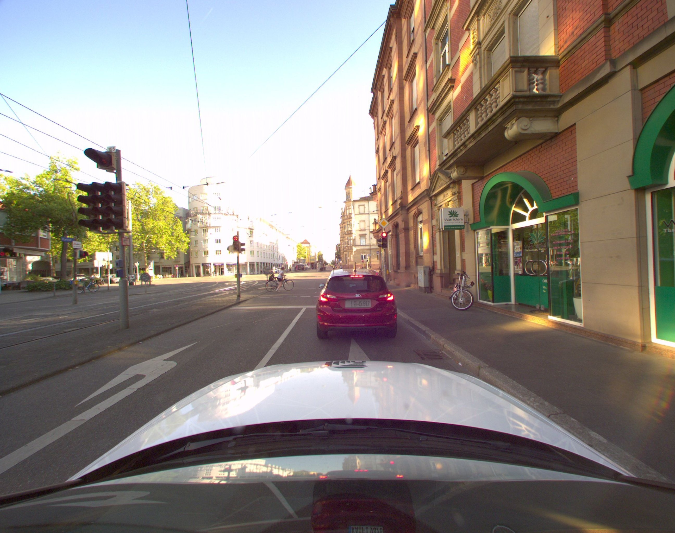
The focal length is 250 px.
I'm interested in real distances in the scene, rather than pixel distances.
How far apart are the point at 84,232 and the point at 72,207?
2.24 metres

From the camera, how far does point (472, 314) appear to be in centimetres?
686

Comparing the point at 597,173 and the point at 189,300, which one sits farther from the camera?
the point at 189,300

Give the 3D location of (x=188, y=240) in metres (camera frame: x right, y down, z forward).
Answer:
(-36.61, -5.72, 60.23)

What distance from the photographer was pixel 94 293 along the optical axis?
65.7 ft

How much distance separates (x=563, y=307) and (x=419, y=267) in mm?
7131

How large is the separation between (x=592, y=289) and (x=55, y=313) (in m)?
15.7

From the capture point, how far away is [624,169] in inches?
150

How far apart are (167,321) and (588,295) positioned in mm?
9607

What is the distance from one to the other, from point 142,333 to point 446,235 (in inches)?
420

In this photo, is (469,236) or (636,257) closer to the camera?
(636,257)

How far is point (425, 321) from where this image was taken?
21.3 feet

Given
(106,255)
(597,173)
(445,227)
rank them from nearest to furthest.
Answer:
(597,173) < (445,227) < (106,255)

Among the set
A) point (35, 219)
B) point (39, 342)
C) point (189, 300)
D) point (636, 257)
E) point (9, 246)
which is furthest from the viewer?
point (9, 246)

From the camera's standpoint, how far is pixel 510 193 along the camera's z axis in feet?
22.7

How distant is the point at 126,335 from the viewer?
18.4 ft

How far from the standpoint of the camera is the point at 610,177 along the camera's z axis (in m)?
4.10

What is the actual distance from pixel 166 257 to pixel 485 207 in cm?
6725

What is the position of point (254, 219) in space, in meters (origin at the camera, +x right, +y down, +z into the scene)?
(-24.26, -12.42, 69.65)

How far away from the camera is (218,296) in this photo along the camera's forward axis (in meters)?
13.5

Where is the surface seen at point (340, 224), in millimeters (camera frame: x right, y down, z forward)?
(-431, -12341, 78960)

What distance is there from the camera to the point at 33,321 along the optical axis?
25.2 feet

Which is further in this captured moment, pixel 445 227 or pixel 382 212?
pixel 382 212
